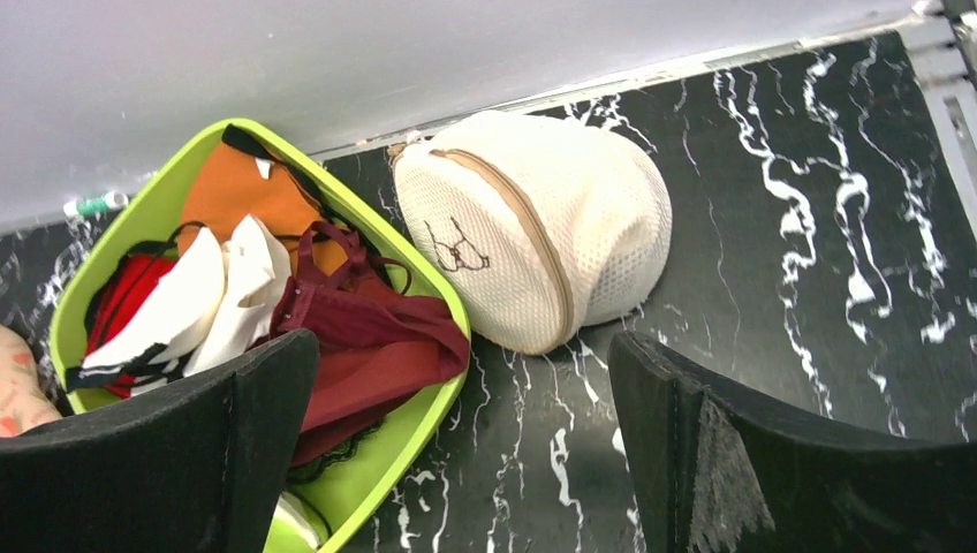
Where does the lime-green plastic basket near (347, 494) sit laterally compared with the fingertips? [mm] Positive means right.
-99
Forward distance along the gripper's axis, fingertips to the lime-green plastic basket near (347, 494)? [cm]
4
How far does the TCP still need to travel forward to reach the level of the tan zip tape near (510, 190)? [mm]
119
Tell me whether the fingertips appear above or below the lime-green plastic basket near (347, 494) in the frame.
Above
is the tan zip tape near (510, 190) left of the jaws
No
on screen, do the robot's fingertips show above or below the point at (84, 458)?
Above
